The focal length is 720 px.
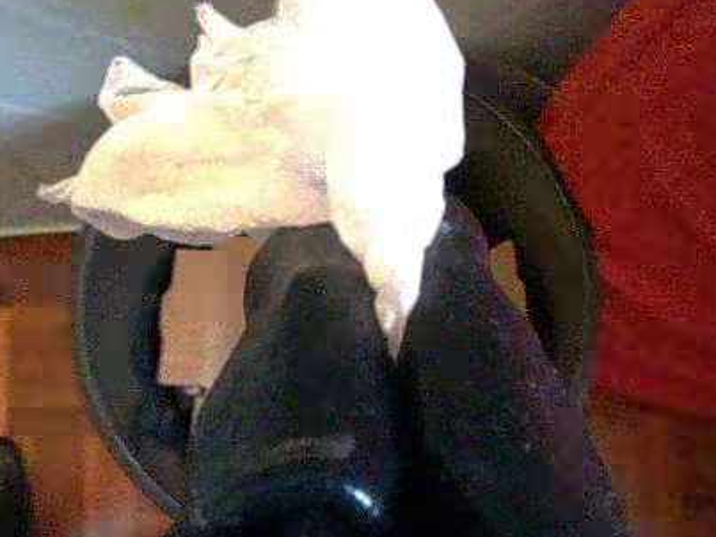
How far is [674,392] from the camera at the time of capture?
55.8cm

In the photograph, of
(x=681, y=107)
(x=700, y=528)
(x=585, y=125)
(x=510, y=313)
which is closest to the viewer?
(x=510, y=313)

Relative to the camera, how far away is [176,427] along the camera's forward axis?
0.456 meters

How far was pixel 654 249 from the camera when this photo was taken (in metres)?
0.357

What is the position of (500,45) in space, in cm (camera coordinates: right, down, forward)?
(8.0, -12.6, 40.7)

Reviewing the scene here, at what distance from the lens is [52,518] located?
25.16 inches

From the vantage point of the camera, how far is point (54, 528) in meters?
0.637

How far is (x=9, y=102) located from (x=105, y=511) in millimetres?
387

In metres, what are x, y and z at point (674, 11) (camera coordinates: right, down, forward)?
(0.115, -0.094, 0.262)

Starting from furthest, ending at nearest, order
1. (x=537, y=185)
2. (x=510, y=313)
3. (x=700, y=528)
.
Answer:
(x=700, y=528)
(x=537, y=185)
(x=510, y=313)

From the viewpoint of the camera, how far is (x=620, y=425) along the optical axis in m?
0.647

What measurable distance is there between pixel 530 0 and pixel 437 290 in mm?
343

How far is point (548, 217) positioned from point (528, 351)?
36.3 centimetres

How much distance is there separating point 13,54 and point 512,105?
28.4 centimetres

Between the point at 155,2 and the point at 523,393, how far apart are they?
33.1 cm

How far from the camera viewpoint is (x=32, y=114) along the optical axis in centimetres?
43.9

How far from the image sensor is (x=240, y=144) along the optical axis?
89 mm

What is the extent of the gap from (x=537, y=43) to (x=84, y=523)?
1.812 ft

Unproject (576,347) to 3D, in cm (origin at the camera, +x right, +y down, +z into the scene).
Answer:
(12.0, 4.4, 39.3)

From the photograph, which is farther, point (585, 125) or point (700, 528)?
point (700, 528)

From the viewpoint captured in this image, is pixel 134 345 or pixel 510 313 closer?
pixel 510 313

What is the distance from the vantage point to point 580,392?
1.253 ft

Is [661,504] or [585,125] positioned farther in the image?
[661,504]
